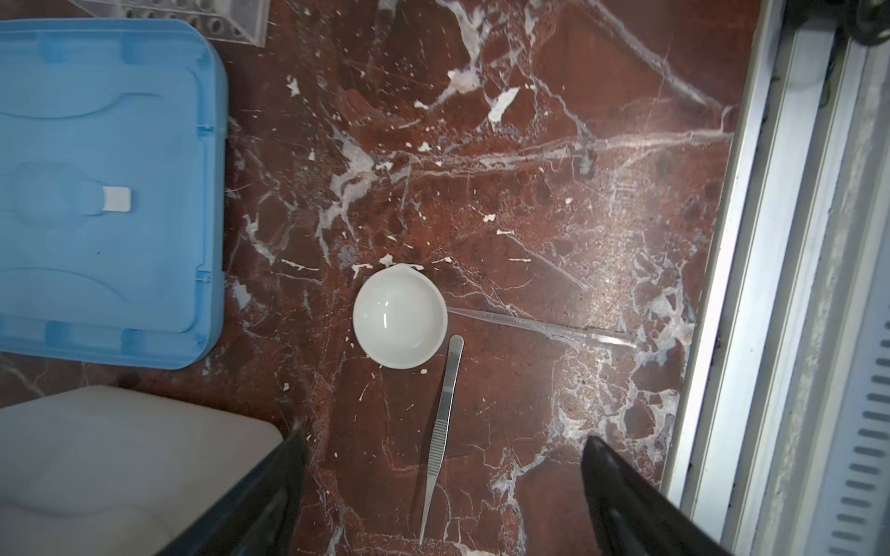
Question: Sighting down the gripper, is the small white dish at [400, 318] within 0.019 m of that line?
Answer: no

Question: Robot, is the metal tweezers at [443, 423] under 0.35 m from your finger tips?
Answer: yes

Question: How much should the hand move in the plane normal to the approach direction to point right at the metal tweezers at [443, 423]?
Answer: 0.002 m right / 0.112 m down

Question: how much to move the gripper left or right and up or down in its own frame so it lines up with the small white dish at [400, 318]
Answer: 0.028 m left / 0.037 m down

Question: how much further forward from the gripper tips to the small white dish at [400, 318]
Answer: approximately 0.126 m

